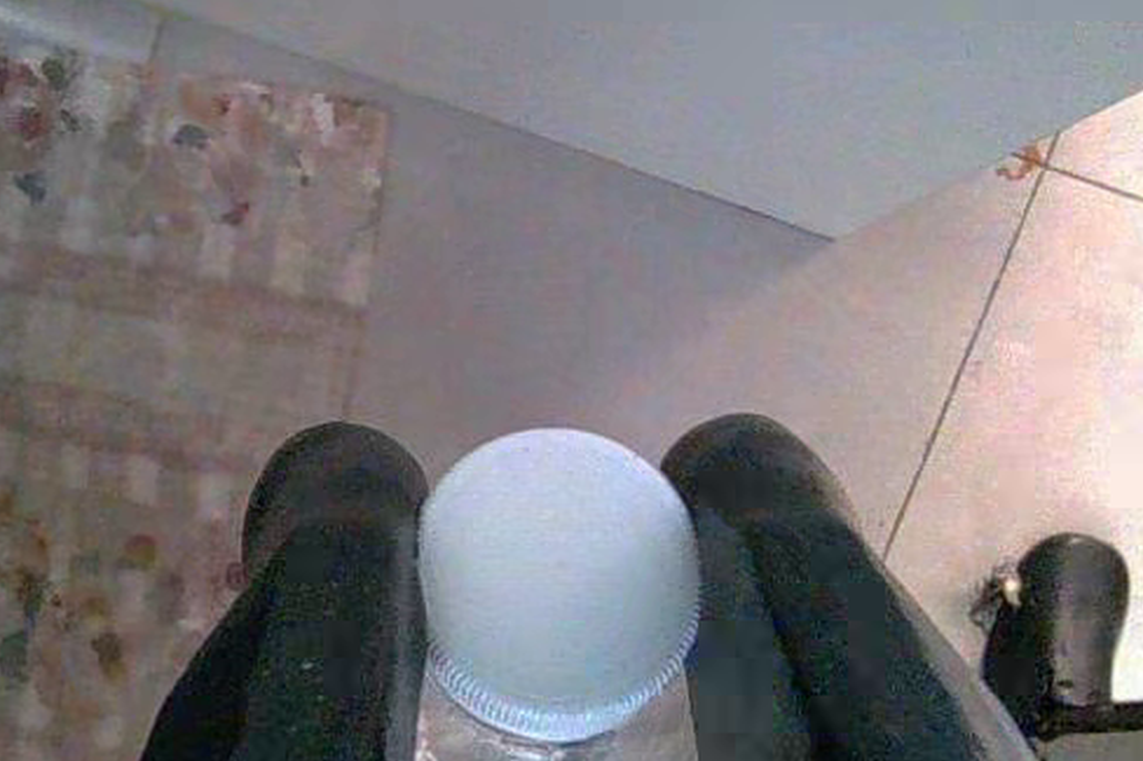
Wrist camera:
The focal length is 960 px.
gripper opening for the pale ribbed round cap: 24 mm
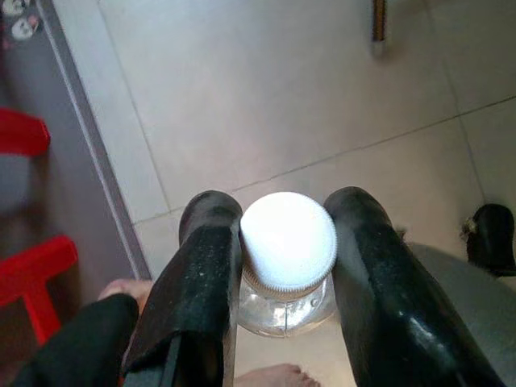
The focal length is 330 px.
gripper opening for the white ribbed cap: 22 mm
